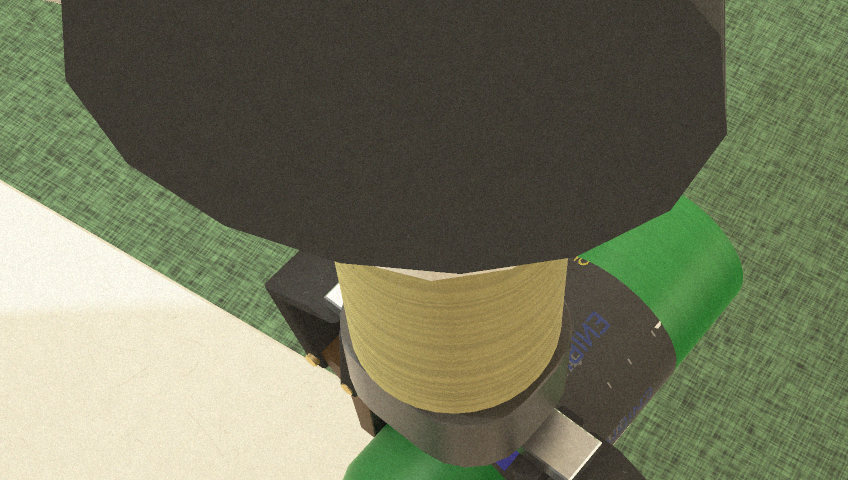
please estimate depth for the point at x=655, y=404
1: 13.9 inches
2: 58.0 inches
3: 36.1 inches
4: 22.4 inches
2
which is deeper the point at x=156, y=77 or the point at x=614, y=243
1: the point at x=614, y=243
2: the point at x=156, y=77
1
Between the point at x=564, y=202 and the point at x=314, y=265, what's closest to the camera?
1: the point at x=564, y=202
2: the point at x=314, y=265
1
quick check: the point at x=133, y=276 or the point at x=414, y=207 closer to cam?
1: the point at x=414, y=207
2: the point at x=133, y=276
1
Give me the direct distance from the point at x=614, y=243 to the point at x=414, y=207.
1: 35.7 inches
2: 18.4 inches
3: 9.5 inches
3
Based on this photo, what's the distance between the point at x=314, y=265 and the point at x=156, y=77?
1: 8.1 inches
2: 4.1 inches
1
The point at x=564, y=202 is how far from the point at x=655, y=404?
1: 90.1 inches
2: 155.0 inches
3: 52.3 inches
3
